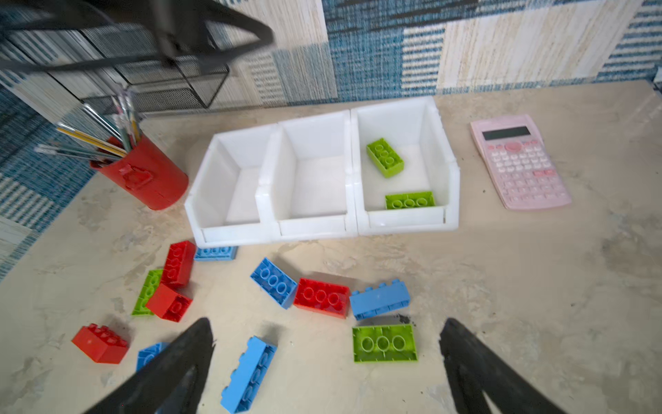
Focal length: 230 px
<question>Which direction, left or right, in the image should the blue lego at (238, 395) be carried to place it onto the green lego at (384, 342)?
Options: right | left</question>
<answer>right</answer>
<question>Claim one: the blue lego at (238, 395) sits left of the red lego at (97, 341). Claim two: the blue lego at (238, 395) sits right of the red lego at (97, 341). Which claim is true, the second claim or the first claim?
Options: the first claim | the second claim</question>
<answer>the second claim</answer>
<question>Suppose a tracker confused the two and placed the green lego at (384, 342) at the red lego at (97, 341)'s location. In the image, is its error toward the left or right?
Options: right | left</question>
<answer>left</answer>
